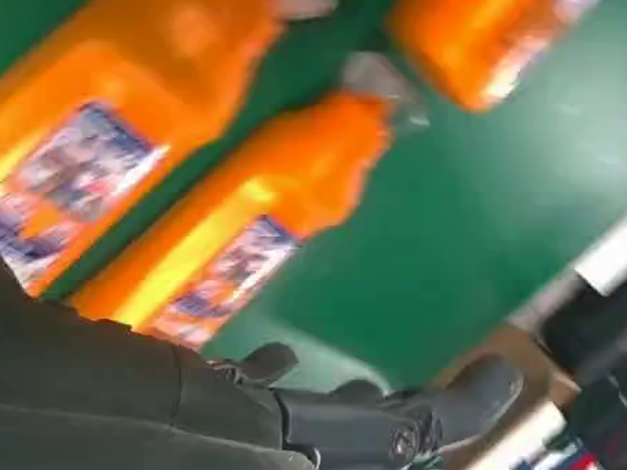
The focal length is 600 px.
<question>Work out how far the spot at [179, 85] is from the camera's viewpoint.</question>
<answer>284 mm</answer>
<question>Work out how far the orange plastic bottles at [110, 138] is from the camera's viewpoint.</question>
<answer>283 mm</answer>
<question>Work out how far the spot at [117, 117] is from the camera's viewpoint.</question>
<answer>280 mm</answer>
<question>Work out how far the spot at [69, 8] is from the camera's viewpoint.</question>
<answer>290 mm</answer>
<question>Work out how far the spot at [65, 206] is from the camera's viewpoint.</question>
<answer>292 mm</answer>
